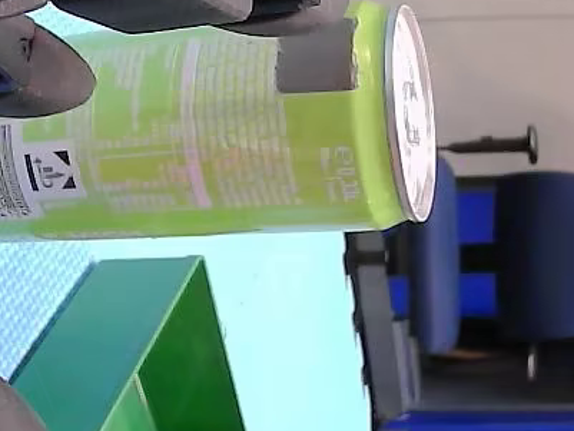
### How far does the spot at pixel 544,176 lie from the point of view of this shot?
243.8 cm

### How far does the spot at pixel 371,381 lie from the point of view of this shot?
318.4 cm

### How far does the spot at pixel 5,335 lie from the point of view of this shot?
30.6 cm

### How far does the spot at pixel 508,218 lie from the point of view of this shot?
251.2 cm

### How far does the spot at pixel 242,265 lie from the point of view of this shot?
53.3 cm

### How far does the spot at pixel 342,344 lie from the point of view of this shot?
73.7 cm

